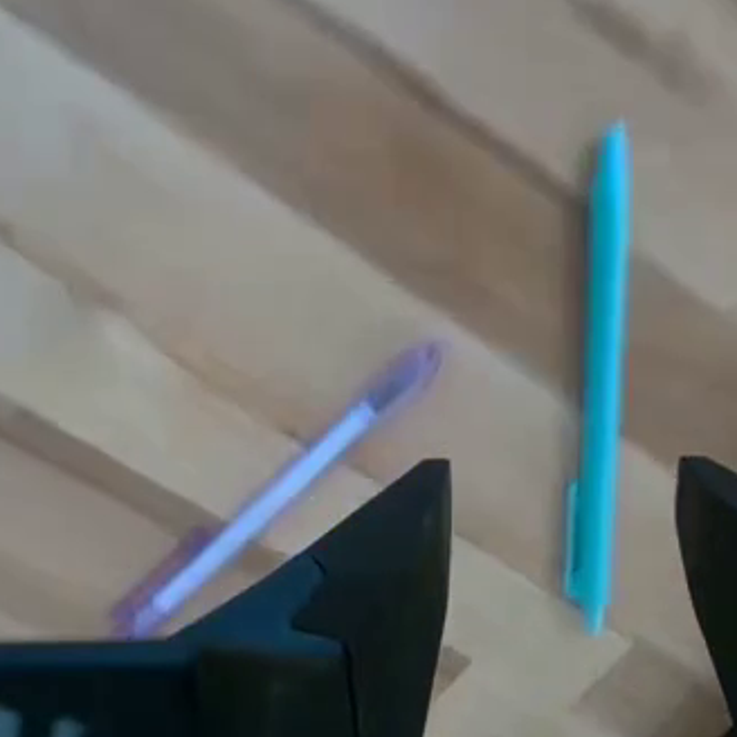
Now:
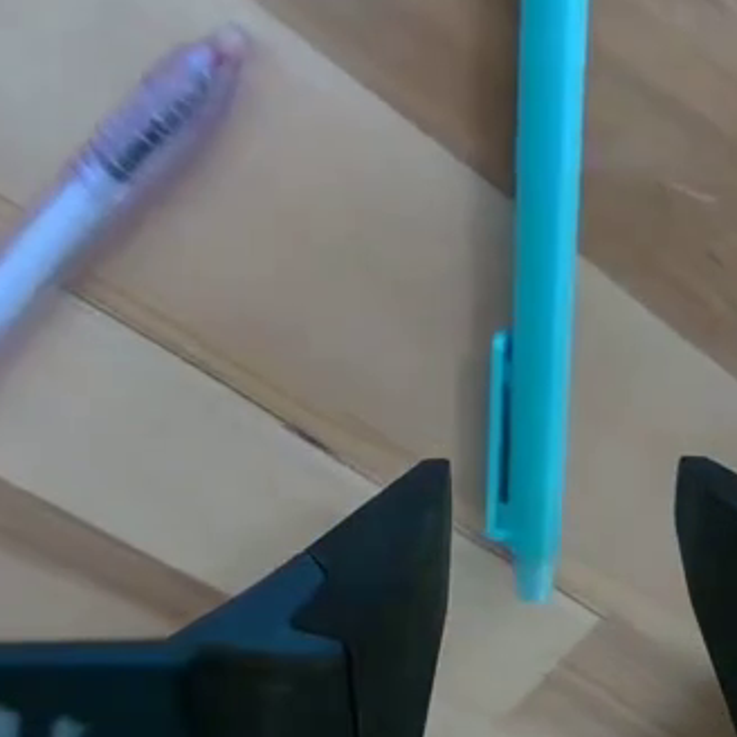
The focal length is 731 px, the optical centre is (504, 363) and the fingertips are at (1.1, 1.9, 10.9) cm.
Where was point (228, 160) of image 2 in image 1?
[432, 401]
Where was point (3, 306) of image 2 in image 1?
[313, 471]
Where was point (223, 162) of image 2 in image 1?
[430, 402]
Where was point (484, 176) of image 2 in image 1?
[567, 401]
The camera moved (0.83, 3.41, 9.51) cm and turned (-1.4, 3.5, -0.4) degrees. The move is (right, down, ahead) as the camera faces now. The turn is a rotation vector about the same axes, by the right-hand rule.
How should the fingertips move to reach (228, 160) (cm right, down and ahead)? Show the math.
Same point in image 1: (432, 401)
Lens distortion: small
Without the rotation = (432, 401) rotated by (1.4, -3.5, 0.4) degrees = (386, 383)
Disparity in y = 383 - 160 = 223 px
Pixels from centre = 383 - 363 = 20 px
Depth = (focal length * move down - pixels from centre * move ahead) / disparity = (731 * 3.41 - 20 * 9.51) / 223 = (2492.71 - 190.2) / 223 = 2302.51 / 223 = 10.3 cm
Right of the camera = (x - centre x) * depth / focal length = (228 - 504) * 10.3 / 731 = -3.9 cm
Down from the camera = (y - centre y) * depth / focal length = (160 - 363) * 10.3 / 731 = -2.9 cm
From the fingertips = (right, down, depth) - fingertips = (-3.9, -2.9, 10.3) - (1.1, 1.9, 10.9) = (-5.0, -4.8, -0.6) cm
Is that point where the fingertips would close? no
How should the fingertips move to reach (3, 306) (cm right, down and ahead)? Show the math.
Same point in image 1: (313, 471)
Lens distortion: small
Without the rotation = (313, 471) rotated by (1.4, -3.5, 0.4) degrees = (264, 453)
Disparity in x = 264 - 3 = 261 px
Pixels from centre = 264 - 504 = -240 px
Depth = (focal length * move right - pixels from centre * move ahead) / disparity = (731 * 0.83 - (-240) * 9.51) / 261 = (606.73 - (-2282.4)) / 261 = 2889.13 / 261 = 11.1 cm
Right of the camera = (x - centre x) * depth / focal length = (3 - 504) * 11.1 / 731 = -7.6 cm
Down from the camera = (y - centre y) * depth / focal length = (306 - 363) * 11.1 / 731 = -0.9 cm
From the fingertips = (right, down, depth) - fingertips = (-7.6, -0.9, 11.1) - (1.1, 1.9, 10.9) = (-8.7, -2.8, 0.2) cm
Is that point where the fingertips would close? no
